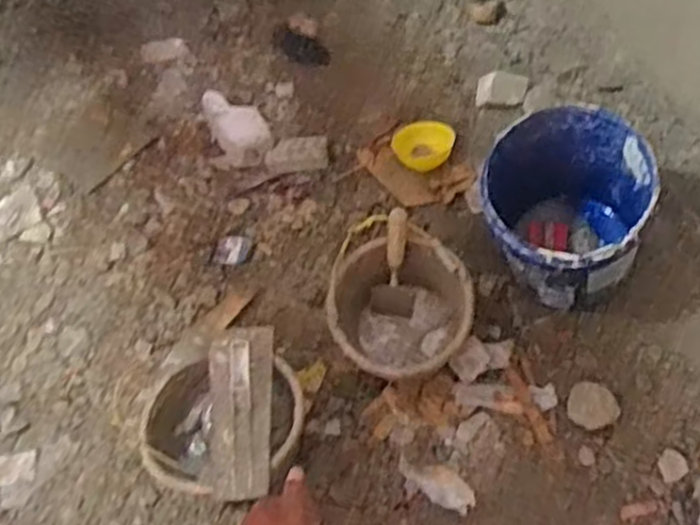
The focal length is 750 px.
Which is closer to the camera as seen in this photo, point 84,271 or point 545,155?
point 545,155

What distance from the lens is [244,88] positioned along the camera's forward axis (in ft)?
5.76

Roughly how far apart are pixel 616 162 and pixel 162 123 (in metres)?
0.97

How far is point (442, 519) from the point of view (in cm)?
132.4

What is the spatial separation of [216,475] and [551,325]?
0.67 m

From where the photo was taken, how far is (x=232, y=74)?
1.77 metres

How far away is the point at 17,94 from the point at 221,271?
23.68 inches

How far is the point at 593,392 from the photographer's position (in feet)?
4.55

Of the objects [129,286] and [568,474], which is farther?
[129,286]

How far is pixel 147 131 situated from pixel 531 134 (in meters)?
0.84

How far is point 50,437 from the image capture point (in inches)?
55.63

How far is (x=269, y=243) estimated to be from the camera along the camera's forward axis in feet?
5.15

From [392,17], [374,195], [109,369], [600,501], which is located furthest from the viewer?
[392,17]

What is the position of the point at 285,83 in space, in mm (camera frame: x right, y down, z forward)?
(-148, -421, 1757)

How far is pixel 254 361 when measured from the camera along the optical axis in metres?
1.26

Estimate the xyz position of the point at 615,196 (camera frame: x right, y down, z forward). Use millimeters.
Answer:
(508, -125, 1378)

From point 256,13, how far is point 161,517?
1.14 m

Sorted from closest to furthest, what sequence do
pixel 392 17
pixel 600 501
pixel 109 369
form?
pixel 600 501, pixel 109 369, pixel 392 17

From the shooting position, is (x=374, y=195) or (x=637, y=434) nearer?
(x=637, y=434)

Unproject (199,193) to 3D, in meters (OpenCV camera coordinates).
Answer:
(-0.320, -0.152, 1.658)

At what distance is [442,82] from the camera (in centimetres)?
172.1

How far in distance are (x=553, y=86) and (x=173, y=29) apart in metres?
0.91

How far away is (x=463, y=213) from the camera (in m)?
1.58
